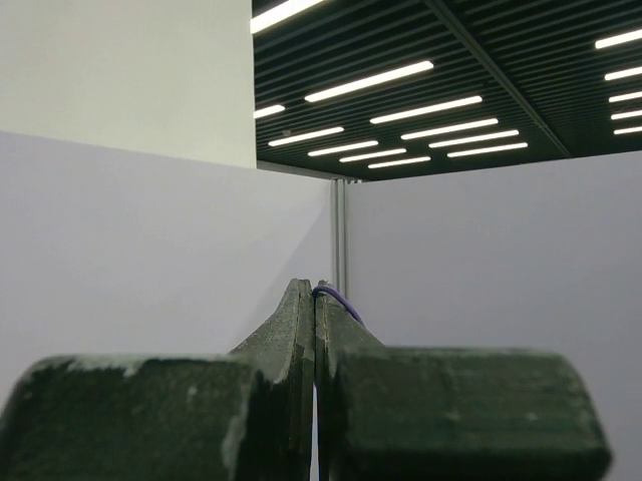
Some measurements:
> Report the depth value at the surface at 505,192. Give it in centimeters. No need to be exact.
82 centimeters
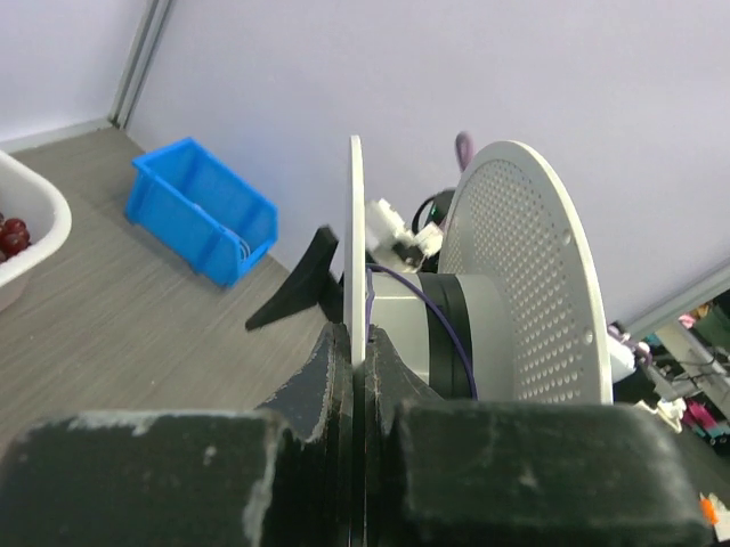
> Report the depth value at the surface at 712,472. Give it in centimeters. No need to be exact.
292 centimeters
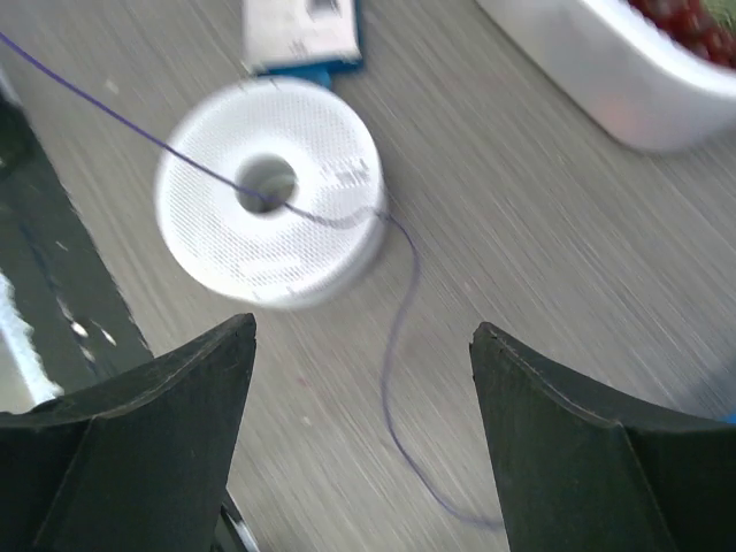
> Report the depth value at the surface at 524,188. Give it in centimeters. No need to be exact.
43 centimeters
